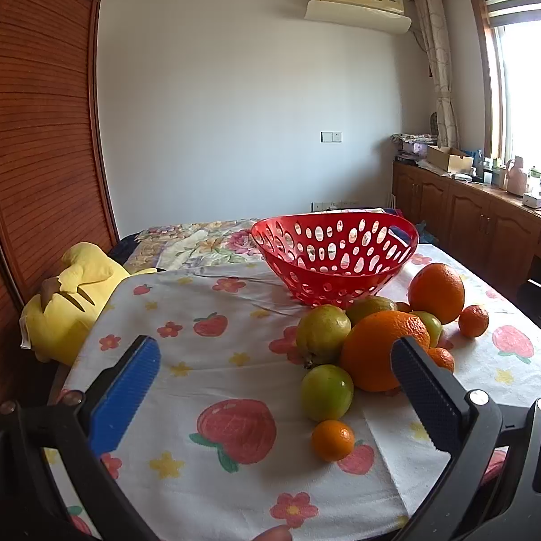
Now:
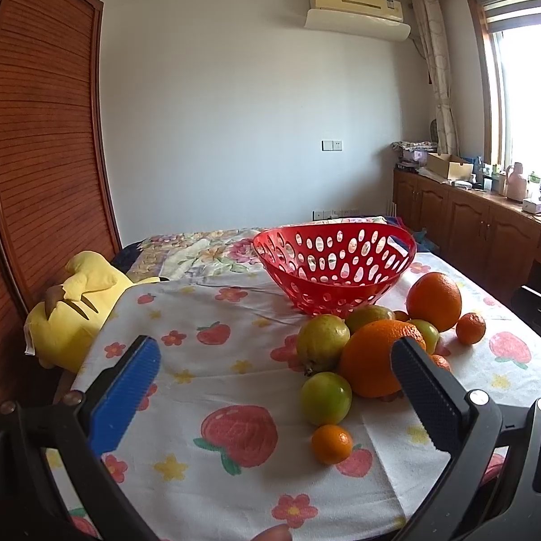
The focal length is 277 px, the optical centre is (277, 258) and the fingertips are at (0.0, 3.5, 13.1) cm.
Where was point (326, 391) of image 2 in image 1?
[327, 385]
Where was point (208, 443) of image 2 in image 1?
[204, 439]
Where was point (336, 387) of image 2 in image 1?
[337, 380]
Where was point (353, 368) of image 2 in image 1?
[355, 361]
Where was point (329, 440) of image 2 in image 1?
[330, 436]
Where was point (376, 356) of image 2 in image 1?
[378, 349]
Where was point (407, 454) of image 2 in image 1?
[411, 451]
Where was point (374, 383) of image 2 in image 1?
[376, 377]
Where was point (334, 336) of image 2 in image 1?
[335, 328]
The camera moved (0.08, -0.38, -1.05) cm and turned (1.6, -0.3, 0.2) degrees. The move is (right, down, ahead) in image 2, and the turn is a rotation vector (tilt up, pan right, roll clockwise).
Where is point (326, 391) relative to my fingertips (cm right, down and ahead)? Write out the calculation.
In image 1: (327, 385)
Lens distortion: too large to triangulate
Depth ≈ 22.4 cm
Right of the camera ≈ 4.4 cm
Down from the camera ≈ 11.8 cm
Offset = (right, down, depth) - fingertips = (4.4, 11.8, 22.4) - (0.0, 3.5, 13.1) = (4.4, 8.3, 9.3) cm
Would the fingertips close on that exact spot? no
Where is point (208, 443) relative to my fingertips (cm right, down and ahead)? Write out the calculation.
In image 1: (204, 439)
Lens distortion: too large to triangulate
Depth ≈ 21.7 cm
Right of the camera ≈ -6.6 cm
Down from the camera ≈ 17.7 cm
Offset = (right, down, depth) - fingertips = (-6.6, 17.7, 21.7) - (0.0, 3.5, 13.1) = (-6.6, 14.2, 8.6) cm
Would the fingertips close on that exact spot? no
